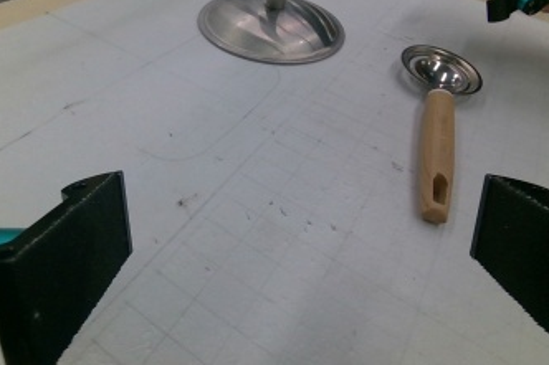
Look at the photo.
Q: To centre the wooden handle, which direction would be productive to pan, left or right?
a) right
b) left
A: a
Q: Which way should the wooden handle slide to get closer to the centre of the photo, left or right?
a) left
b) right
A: a
